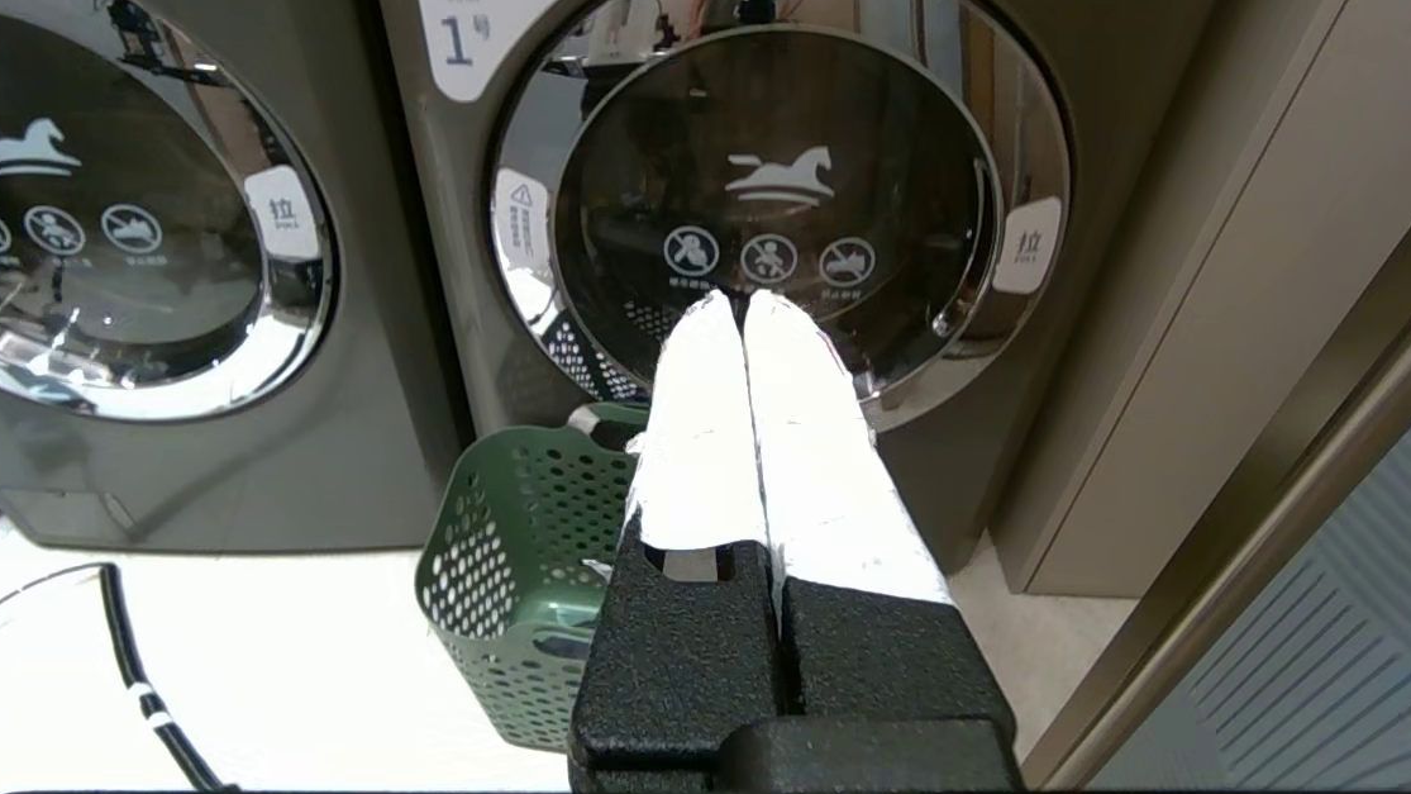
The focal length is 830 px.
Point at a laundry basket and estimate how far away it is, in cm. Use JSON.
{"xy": [532, 516], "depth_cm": 103.4}
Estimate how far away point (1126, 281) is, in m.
0.836
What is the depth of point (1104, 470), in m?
0.962
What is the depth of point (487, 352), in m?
0.903
